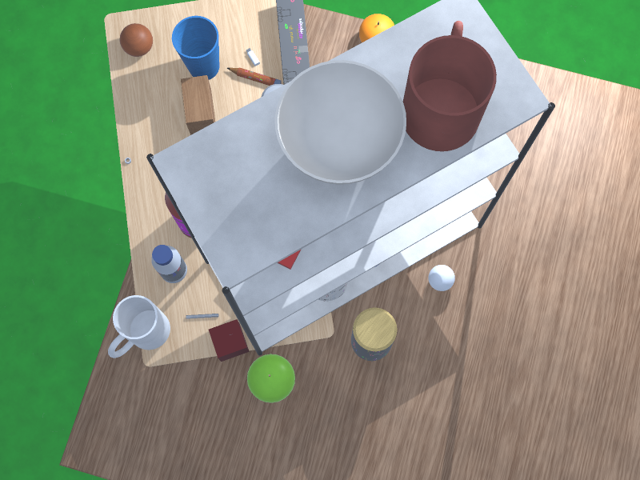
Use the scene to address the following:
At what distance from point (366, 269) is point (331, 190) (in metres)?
0.34

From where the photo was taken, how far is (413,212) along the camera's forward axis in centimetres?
117.1

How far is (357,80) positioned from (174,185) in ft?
0.76

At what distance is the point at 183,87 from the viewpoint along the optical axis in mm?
1525

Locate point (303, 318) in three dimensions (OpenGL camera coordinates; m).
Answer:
(-0.027, -0.128, -1.473)

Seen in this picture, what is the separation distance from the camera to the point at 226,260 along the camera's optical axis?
3.234 feet

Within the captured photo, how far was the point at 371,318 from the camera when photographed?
1359 millimetres

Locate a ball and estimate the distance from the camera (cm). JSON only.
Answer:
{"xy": [136, 40], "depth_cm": 155.1}

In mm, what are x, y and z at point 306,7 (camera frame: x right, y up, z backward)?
(-24, 415, -1626)

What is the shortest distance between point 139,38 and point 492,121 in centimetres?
75.8

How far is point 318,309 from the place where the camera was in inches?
58.16

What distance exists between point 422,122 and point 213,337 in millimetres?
609

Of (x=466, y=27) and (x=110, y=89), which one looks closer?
(x=466, y=27)

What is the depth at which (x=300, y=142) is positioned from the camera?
1008mm

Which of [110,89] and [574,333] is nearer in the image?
[574,333]

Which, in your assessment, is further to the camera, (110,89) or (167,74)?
(110,89)

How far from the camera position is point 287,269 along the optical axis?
45.41 inches

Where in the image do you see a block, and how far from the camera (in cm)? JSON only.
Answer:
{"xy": [198, 102], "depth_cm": 151.8}

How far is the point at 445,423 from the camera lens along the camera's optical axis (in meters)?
1.44
